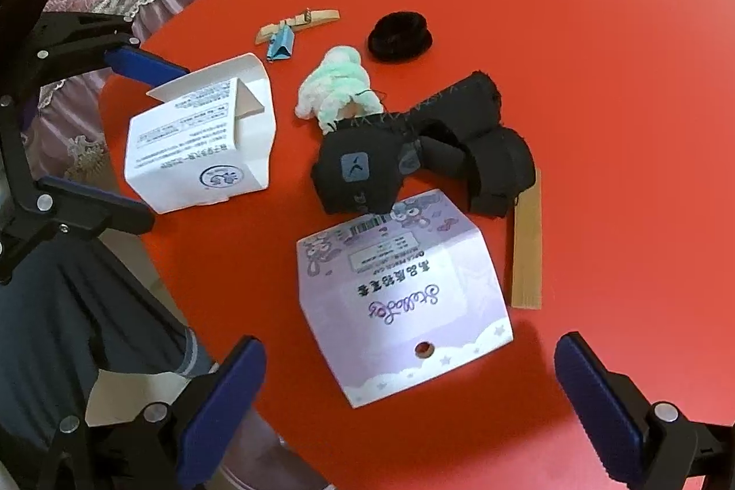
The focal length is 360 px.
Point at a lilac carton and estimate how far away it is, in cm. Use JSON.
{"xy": [403, 305], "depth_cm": 11.4}
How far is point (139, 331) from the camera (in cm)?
32.3
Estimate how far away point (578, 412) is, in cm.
9.0
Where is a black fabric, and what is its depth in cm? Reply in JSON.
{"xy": [426, 155], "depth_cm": 12.6}
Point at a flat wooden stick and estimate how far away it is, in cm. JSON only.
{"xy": [528, 256], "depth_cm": 13.3}
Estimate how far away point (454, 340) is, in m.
0.118
